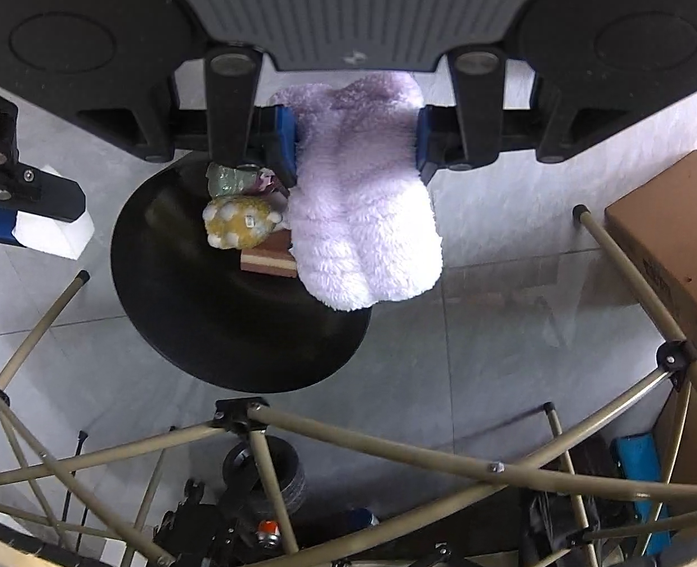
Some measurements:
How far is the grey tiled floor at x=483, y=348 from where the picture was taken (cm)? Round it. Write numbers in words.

sixty-eight centimetres

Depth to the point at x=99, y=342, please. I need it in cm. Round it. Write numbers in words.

seventy-four centimetres

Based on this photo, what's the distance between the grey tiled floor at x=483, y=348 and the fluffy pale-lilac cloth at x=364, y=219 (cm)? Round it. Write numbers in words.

sixty-one centimetres

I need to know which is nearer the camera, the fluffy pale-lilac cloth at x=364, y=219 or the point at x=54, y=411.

the fluffy pale-lilac cloth at x=364, y=219

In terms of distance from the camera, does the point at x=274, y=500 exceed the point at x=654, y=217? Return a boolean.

false

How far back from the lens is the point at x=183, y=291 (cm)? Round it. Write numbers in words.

forty-one centimetres

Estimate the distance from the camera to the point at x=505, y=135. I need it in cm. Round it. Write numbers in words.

nine centimetres

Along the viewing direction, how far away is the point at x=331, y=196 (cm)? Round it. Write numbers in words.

thirteen centimetres

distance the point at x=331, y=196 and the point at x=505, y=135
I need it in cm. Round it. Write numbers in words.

six centimetres

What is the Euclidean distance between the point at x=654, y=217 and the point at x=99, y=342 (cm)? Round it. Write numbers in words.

ninety-nine centimetres

